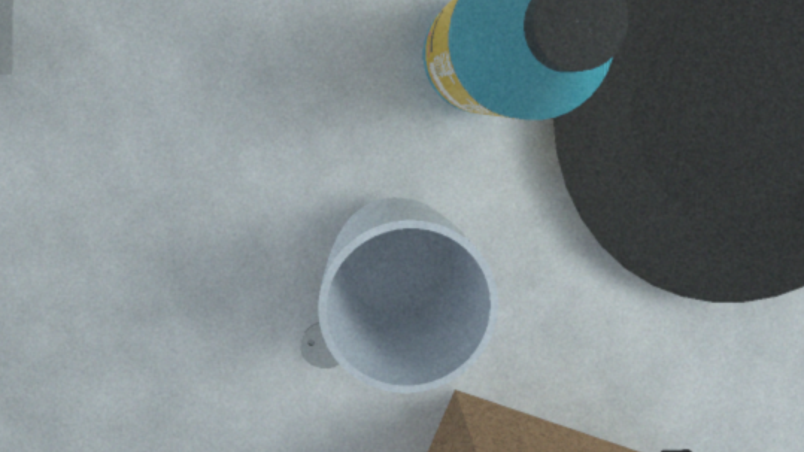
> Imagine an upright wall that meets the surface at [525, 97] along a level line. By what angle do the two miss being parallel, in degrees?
28°
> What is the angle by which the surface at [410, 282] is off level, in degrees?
0°
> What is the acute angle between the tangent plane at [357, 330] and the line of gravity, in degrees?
2°
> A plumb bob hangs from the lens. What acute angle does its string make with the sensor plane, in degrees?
79°
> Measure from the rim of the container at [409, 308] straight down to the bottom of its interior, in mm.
96 mm
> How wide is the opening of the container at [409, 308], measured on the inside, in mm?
73 mm
